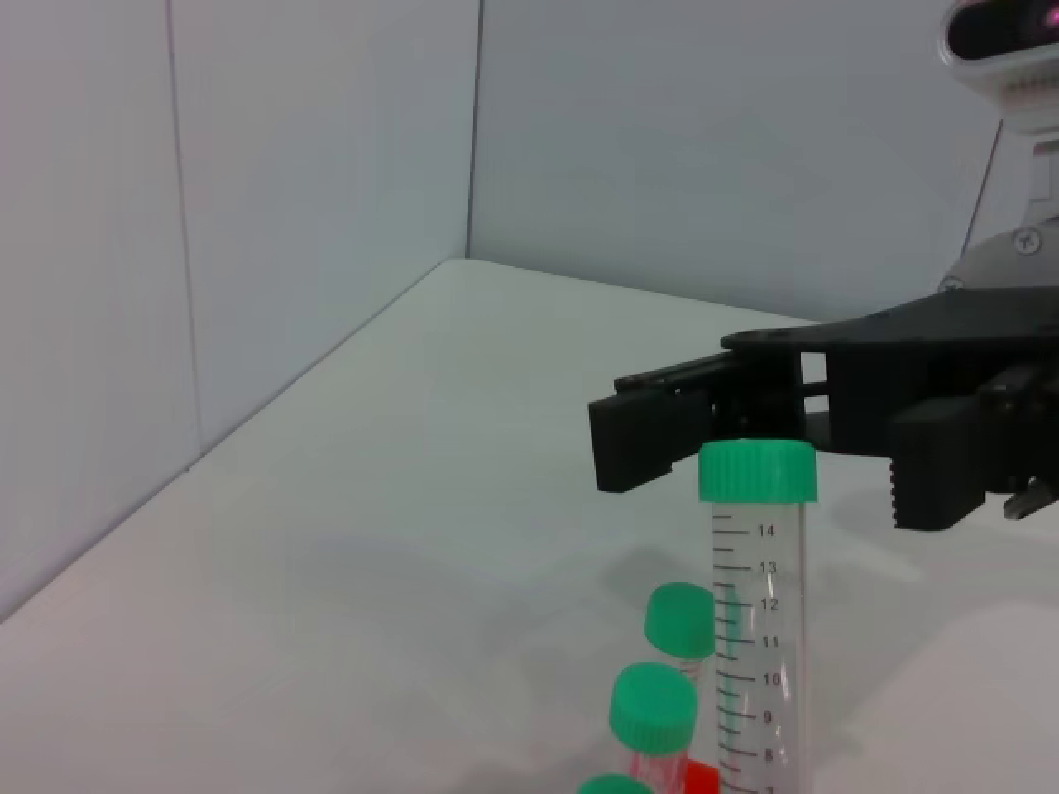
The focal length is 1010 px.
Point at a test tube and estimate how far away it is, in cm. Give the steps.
Position in the image: (652, 702)
Endpoints: (609, 720), (691, 733)
Size in the image = sqrt((691 - 609)^2 + (733 - 720)^2) = 83 px
Actual size ≈ 1.9 cm
Depth = focal length * actual size / size in the image = 1010 * 1.9 / 83 = 23.1 cm
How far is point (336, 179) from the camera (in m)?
0.59
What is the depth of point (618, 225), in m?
0.78
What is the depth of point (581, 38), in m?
0.73
